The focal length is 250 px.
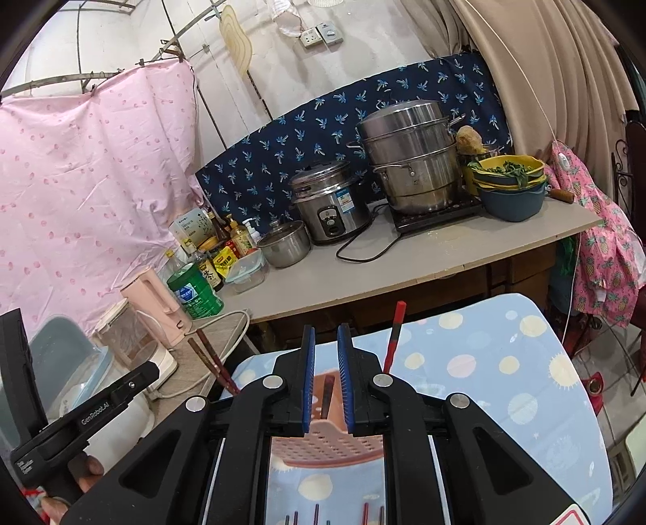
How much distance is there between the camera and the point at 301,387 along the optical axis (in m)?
0.078

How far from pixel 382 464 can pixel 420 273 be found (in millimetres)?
409

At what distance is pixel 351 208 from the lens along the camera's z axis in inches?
32.30

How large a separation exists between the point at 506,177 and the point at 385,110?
0.362m

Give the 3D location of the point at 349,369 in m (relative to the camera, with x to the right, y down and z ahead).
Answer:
(0.009, 0.036, 0.086)

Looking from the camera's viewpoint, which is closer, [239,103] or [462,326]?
[462,326]

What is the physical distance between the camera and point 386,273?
60.0cm

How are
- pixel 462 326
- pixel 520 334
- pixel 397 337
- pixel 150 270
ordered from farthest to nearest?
1. pixel 150 270
2. pixel 462 326
3. pixel 520 334
4. pixel 397 337

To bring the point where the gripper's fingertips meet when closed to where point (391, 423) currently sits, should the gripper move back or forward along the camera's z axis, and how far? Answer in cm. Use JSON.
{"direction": "back", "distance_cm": 7.0}

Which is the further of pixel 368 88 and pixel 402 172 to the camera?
pixel 368 88

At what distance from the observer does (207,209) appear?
1.204m

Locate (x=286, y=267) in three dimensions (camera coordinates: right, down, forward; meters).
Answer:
(-0.135, -0.013, 0.880)

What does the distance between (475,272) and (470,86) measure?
2.398 ft

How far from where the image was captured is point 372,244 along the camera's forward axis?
30.24 inches

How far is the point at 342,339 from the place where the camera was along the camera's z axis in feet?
0.358

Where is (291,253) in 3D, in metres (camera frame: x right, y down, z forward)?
(-0.114, -0.065, 0.865)

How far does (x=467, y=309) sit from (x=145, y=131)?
128.6 cm

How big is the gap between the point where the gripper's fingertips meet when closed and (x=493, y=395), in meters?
0.307

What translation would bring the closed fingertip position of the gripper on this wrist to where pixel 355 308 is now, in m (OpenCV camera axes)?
(0.088, 0.073, 0.600)

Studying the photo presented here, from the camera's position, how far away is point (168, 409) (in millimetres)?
416

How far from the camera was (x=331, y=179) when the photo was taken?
783mm

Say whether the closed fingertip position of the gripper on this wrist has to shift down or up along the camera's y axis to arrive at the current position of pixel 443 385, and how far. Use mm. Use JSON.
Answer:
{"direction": "down", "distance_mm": 137}

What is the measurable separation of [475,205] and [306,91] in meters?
0.865

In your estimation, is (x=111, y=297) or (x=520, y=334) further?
(x=111, y=297)

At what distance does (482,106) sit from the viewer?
0.660 meters

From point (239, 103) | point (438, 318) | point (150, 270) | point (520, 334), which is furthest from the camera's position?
point (239, 103)

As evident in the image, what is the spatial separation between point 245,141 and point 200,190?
0.360 metres
